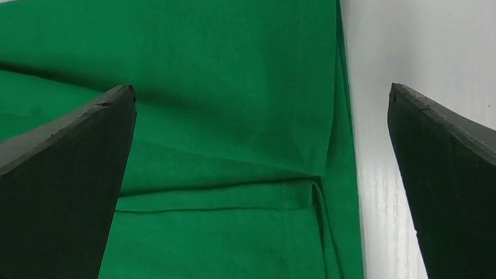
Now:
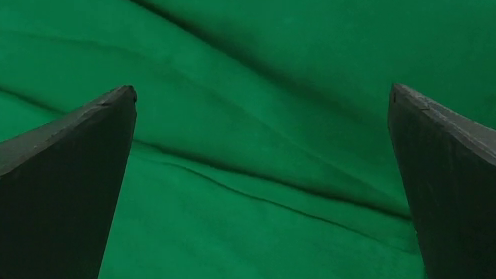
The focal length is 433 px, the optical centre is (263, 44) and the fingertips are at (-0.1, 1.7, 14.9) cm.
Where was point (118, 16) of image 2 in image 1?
out of view
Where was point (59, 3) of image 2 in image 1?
out of view
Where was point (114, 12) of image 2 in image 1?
out of view
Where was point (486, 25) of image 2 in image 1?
out of view
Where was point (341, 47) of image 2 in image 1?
[193, 50]
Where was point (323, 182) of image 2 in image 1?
[214, 175]
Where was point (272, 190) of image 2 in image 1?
[171, 199]
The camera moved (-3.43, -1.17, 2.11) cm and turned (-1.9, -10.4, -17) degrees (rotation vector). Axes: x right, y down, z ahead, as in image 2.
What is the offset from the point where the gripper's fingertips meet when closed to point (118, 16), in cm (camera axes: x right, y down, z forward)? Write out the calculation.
In image 1: out of view, so can't triangulate
Estimated depth ~ 26.3 cm
Right of the camera = (x - centre x) * depth / focal length = (118 - 263) * 26.3 / 433 = -8.8 cm
Down from the camera = (y - centre y) * depth / focal length = (16 - 44) * 26.3 / 433 = -1.7 cm
From the fingertips = (right, down, depth) - fingertips = (-8.8, -1.7, 26.3) - (-0.1, 1.7, 14.9) = (-8.7, -3.4, 11.4) cm
Would the fingertips close on that exact spot? no
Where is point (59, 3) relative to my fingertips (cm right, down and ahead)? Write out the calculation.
In image 1: out of view, so can't triangulate
Estimated depth ~ 28.1 cm
Right of the camera ~ -13.4 cm
Down from the camera ~ -2.7 cm
From the fingertips = (right, down, depth) - fingertips = (-13.4, -2.7, 28.1) - (-0.1, 1.7, 14.9) = (-13.3, -4.4, 13.2) cm
Would the fingertips close on that exact spot? no
